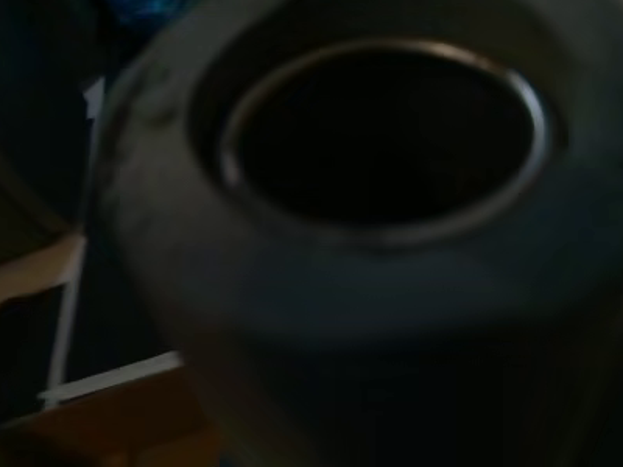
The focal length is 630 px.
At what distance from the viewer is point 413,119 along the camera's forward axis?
0.044 m

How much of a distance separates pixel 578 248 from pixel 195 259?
0.021 metres

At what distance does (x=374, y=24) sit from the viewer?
1.68 inches

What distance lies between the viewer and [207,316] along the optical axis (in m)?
0.034

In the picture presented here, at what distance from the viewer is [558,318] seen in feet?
0.106

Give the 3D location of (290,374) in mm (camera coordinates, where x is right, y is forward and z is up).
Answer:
(-1, 34, -8)

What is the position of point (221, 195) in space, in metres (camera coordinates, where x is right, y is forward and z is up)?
(-0.005, 0.036, 0.002)

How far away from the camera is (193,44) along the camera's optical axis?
0.042 meters

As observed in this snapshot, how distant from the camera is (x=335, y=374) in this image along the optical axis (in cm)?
3.3

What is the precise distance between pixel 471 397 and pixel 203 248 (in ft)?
0.055

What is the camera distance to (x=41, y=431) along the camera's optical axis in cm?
92.9

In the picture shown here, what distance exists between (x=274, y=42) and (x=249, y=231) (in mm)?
14

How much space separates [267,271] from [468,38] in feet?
0.069

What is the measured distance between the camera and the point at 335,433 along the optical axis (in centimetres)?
3.7

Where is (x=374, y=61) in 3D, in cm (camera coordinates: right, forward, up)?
(0.4, 4.2, 1.1)

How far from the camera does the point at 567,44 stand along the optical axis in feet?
0.125

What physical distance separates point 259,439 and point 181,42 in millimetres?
27
